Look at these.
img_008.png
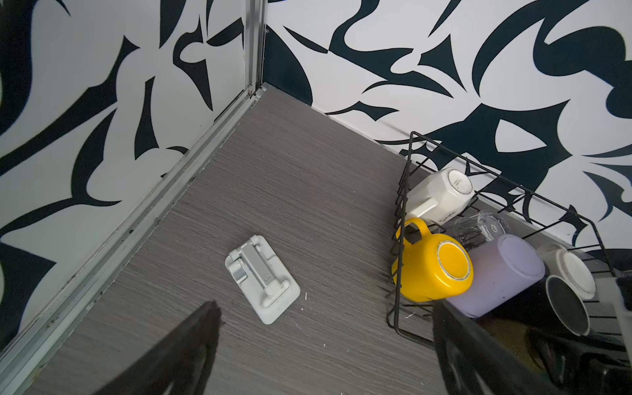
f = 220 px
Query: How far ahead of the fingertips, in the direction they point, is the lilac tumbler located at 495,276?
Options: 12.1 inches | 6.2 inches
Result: 6.2 inches
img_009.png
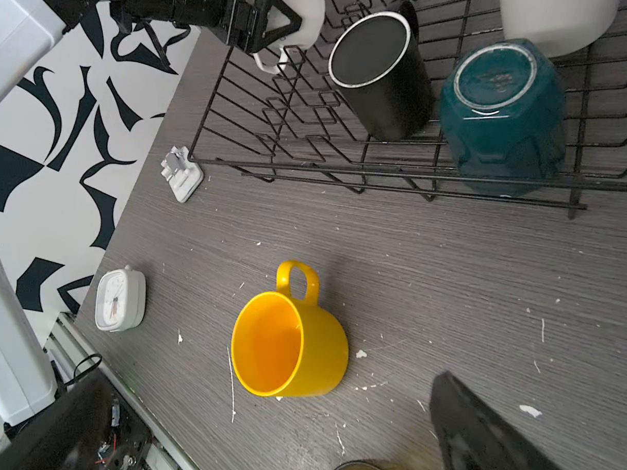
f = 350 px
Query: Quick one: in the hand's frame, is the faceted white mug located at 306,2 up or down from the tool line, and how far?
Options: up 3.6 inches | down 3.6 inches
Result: up 3.6 inches
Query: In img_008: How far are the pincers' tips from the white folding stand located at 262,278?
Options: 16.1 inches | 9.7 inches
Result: 9.7 inches
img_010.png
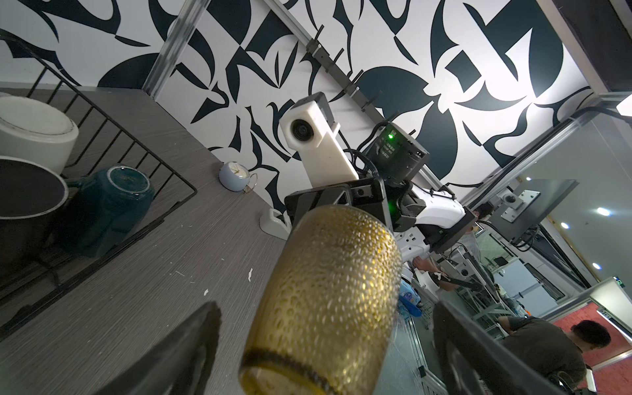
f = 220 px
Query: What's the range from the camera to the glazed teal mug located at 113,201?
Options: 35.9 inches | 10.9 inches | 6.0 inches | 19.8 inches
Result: 10.9 inches
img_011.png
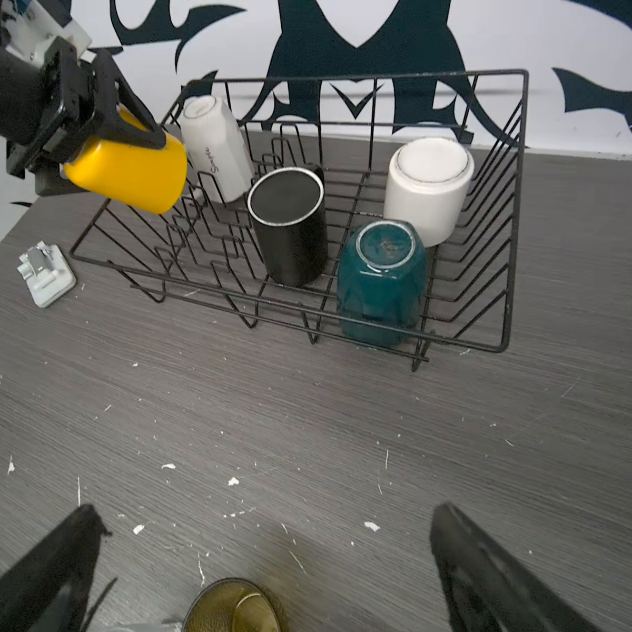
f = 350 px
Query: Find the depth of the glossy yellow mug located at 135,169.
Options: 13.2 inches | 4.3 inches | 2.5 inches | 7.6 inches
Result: 13.2 inches
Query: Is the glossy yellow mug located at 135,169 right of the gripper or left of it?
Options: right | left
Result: left
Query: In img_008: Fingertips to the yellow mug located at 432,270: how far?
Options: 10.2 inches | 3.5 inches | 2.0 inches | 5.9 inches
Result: 10.2 inches
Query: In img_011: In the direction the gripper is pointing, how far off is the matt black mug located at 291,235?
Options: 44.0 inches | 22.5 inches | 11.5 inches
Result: 11.5 inches
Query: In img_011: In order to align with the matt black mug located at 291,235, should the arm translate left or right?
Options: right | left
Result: right
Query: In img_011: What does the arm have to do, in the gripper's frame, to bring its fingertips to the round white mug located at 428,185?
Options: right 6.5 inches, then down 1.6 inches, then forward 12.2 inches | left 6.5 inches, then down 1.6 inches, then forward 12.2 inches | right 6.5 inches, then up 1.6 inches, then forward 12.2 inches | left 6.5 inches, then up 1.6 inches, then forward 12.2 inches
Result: right 6.5 inches, then up 1.6 inches, then forward 12.2 inches
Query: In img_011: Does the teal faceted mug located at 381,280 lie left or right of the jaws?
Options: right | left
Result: right
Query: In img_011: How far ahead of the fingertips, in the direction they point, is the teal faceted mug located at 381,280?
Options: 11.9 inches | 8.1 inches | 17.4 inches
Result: 8.1 inches
